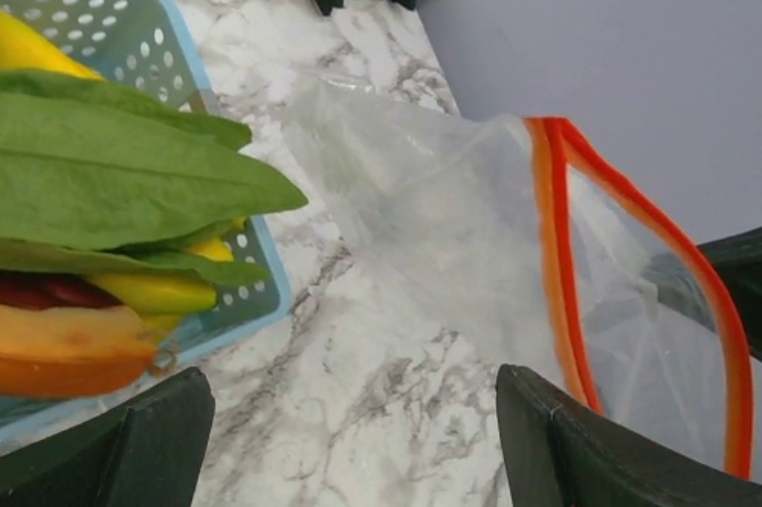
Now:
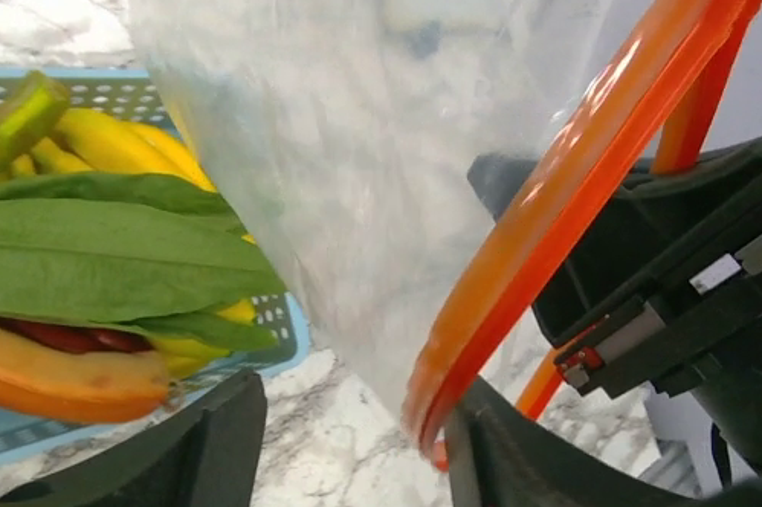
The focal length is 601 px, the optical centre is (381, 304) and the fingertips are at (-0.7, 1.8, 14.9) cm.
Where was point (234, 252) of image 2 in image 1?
[223, 163]
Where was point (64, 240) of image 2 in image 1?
[19, 142]
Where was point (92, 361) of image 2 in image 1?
[57, 316]
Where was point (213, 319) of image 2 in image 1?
[194, 258]
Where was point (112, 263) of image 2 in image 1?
[85, 172]
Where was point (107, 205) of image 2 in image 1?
[64, 104]
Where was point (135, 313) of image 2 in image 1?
[117, 239]
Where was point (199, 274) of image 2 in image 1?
[188, 187]
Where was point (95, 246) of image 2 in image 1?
[61, 151]
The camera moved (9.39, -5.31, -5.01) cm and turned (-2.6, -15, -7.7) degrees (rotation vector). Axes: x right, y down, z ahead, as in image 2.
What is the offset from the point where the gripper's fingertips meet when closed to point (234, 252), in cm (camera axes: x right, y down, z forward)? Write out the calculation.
In image 1: (223, 163)
Lens distortion: small
Corrected for the turn = (223, 163) rotated by (2.6, 15, 7.7) degrees = (404, 129)
Disparity in x = 404 − 234 = 170 px
Pixels from centre = 404 − 381 = 23 px
Depth = (focal length × move right − pixels from centre × move ahead) / disparity = (601 × 9.39 − 23 × (-5.01)) / 170 = (5643.39 − (-115.23)) / 170 = 5758.62 / 170 = 33.9 cm
Right of the camera = (x − centre x) × depth / focal length = (234 − 381) × 33.9 / 601 = -8.3 cm
Down from the camera = (y − centre y) × depth / focal length = (252 − 304) × 33.9 / 601 = -2.9 cm
From the fingertips = (right, down, depth) − fingertips = (-8.3, -2.9, 33.9) − (-0.7, 1.8, 14.9) = (-7.6, -4.7, 19.0) cm
Between the fingers? no
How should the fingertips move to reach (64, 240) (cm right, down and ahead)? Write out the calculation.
In image 1: (19, 142)
Lens distortion: small
Corrected for the turn = (19, 142) rotated by (2.6, 15, 7.7) degrees = (228, 98)
Disparity in x = 228 − 64 = 164 px
Pixels from centre = 228 − 381 = -153 px
Depth = (focal length × move right − pixels from centre × move ahead) / disparity = (601 × 9.39 − (-153) × (-5.01)) / 164 = (5643.39 − 766.53) / 164 = 4876.86 / 164 = 29.7 cm
Right of the camera = (x − centre x) × depth / focal length = (64 − 381) × 29.7 / 601 = -15.7 cm
Down from the camera = (y − centre y) × depth / focal length = (240 − 304) × 29.7 / 601 = -3.2 cm
From the fingertips = (right, down, depth) − fingertips = (-15.7, -3.2, 29.7) − (-0.7, 1.8, 14.9) = (-15.0, -5.0, 14.8) cm
Between the fingers? no
